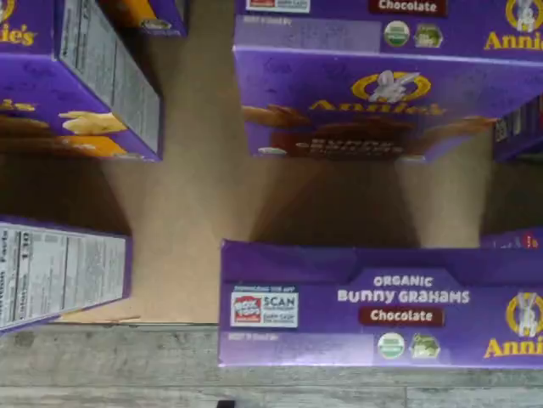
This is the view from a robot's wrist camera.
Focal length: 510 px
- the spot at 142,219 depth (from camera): 391 millimetres
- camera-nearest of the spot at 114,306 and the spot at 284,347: The spot at 284,347
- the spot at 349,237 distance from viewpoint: 395 millimetres
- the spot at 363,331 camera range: 187 millimetres
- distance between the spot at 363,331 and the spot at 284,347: 29 millimetres
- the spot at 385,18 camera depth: 208 millimetres
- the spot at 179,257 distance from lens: 390 millimetres
